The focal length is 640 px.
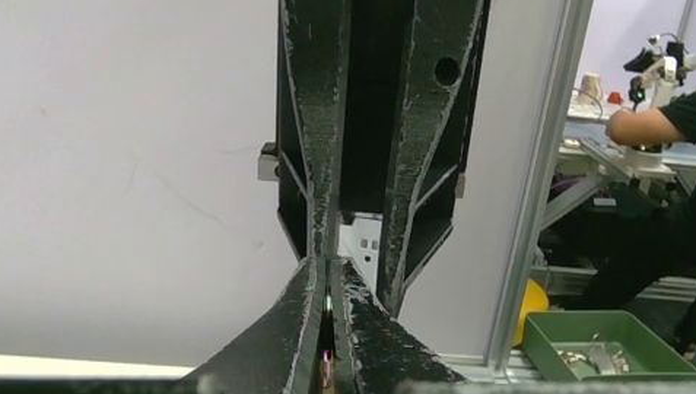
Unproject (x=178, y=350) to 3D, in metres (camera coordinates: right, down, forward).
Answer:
(-0.247, 0.224, 0.919)

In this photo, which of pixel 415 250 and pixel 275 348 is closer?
pixel 275 348

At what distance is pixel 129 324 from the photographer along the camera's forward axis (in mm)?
898

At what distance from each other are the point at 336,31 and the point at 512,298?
774 mm

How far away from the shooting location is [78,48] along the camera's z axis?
0.752 metres

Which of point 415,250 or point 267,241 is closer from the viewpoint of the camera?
point 415,250

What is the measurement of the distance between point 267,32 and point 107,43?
0.192 metres

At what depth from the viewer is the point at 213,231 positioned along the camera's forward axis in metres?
0.856

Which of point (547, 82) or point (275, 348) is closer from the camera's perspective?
point (275, 348)

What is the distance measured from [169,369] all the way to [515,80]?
605 mm

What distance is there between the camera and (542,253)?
2.404 m

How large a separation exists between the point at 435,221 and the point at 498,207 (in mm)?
659

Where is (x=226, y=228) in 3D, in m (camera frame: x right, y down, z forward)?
(-0.164, 0.042, 0.856)

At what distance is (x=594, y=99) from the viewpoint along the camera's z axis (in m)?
2.709

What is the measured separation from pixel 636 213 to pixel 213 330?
1.726 meters

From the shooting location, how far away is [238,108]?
2.604ft

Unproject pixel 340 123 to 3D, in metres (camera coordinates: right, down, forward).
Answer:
(-0.002, -0.022, 0.192)

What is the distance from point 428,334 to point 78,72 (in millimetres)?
595

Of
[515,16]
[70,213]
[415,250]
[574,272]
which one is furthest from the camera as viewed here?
[574,272]

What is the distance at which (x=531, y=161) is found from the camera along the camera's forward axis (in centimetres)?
83.3

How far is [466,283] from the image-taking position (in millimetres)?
903

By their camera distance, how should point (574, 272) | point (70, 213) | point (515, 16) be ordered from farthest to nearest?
point (574, 272) > point (70, 213) > point (515, 16)

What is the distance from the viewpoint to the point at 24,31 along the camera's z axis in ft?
2.426
